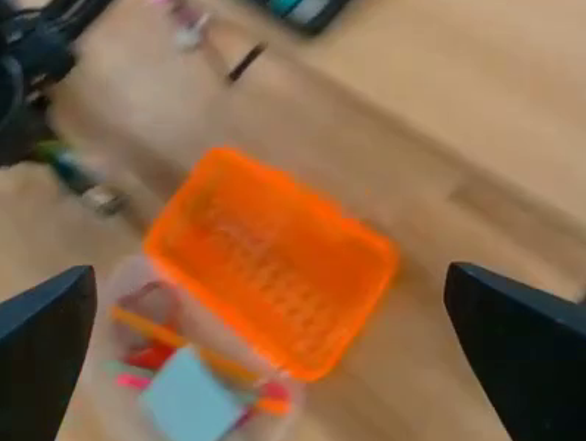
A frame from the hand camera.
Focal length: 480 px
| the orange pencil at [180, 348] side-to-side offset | 5.9 centimeters to the left |
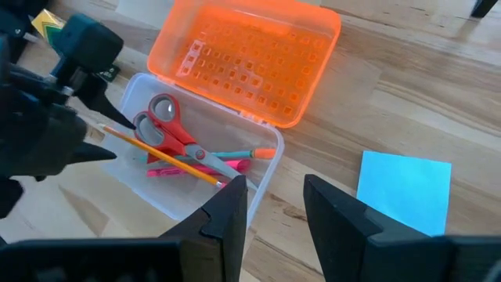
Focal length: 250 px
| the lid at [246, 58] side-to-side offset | 2.1 centimeters to the left |
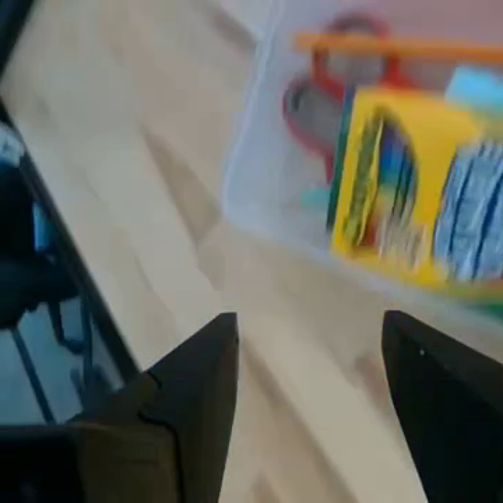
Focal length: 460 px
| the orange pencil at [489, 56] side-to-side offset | 8.7 centimeters to the right |
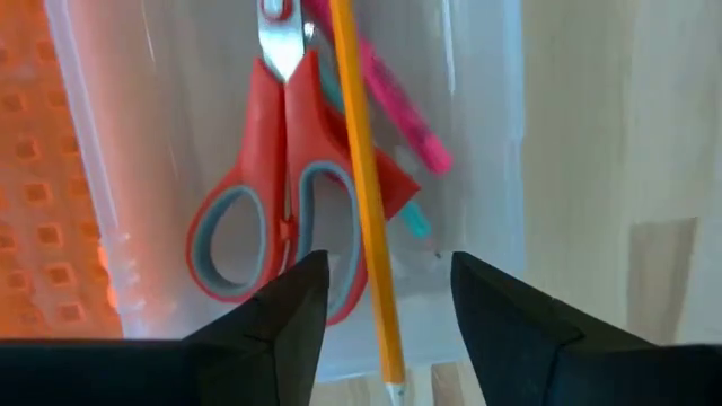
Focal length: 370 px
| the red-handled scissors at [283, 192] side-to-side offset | 3.8 centimeters to the left |
